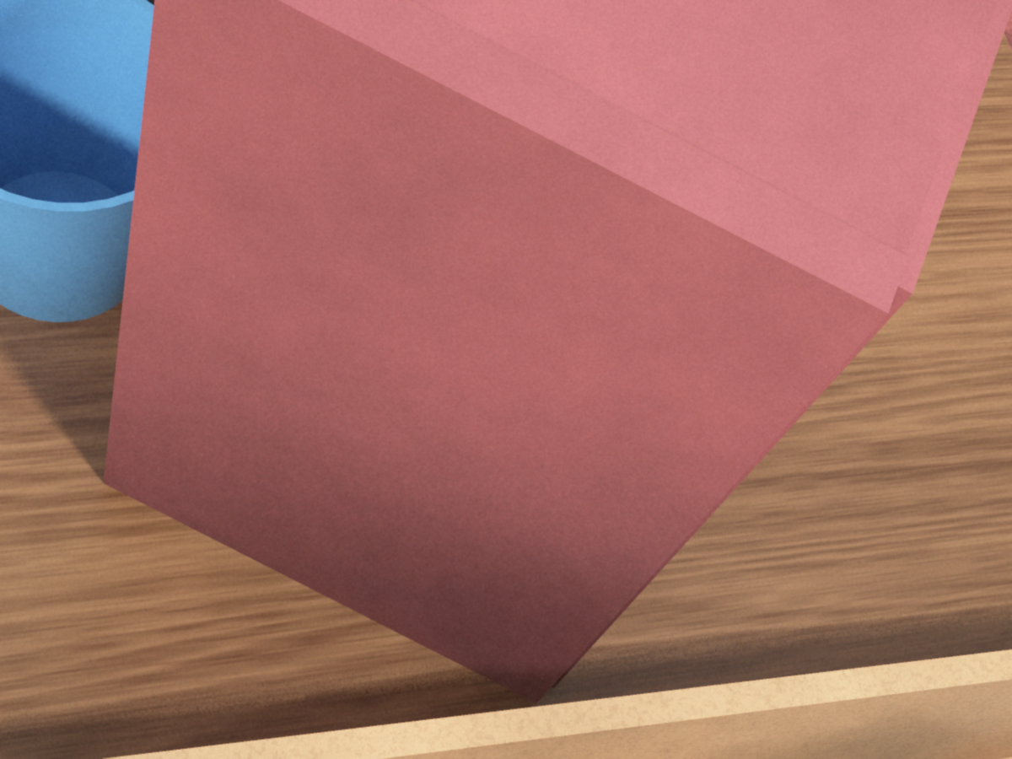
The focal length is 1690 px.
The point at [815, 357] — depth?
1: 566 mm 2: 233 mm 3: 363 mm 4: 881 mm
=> 3
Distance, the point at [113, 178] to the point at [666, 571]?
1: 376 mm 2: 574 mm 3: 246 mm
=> 3
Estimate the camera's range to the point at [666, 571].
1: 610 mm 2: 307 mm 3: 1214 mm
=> 1
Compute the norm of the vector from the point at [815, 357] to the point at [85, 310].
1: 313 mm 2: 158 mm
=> 1
